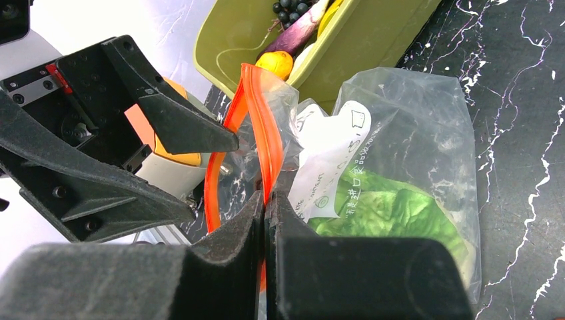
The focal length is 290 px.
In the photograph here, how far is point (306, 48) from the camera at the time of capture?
1.615 ft

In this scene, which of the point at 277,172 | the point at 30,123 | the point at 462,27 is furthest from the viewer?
the point at 462,27

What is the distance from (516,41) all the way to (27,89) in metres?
0.450

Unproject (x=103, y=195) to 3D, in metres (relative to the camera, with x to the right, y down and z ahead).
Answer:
(-0.109, 0.019, 0.174)

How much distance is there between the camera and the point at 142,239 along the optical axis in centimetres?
75.0

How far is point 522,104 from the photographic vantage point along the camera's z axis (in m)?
0.299

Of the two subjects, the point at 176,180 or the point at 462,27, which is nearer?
the point at 462,27

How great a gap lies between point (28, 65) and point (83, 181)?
0.082 meters

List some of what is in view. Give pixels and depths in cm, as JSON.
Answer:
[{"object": "zipper strip", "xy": [256, 113], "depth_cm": 15.3}]

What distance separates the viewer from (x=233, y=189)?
56.2cm

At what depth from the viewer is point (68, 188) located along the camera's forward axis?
0.175m

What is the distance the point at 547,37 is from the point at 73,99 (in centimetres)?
44.5

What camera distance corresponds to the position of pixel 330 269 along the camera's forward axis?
0.104ft

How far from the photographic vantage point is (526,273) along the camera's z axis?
0.858 ft

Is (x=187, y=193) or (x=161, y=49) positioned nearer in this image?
(x=187, y=193)

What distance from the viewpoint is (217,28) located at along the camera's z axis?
1.562 ft

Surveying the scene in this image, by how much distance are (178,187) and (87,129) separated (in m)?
0.318

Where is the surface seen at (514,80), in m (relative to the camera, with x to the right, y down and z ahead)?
(0.252, -0.090, 0.310)
